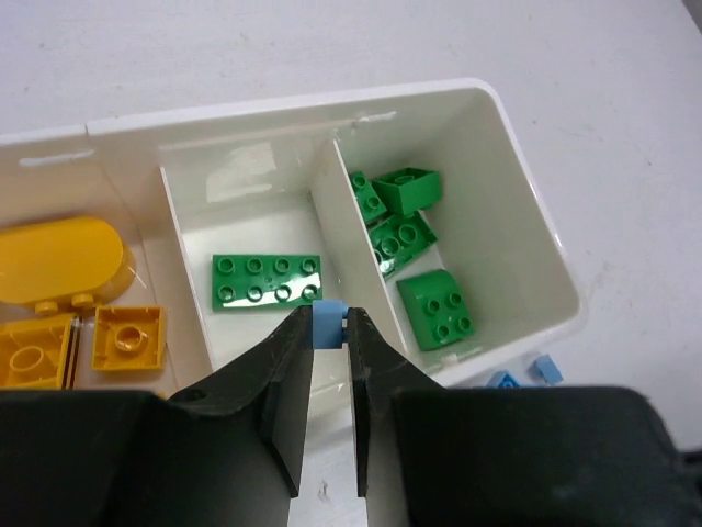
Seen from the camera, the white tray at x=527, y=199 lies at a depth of 22.3 centimeters.
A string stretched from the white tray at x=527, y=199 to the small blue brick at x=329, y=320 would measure 13.6 centimeters.
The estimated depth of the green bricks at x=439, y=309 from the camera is 26.1 centimeters.
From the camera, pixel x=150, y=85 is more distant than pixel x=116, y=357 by 6.4 centimeters.
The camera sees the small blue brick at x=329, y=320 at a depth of 14.8 centimeters.
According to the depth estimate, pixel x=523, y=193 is 22.4 centimeters from the camera.
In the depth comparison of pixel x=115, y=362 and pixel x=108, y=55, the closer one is pixel x=115, y=362.
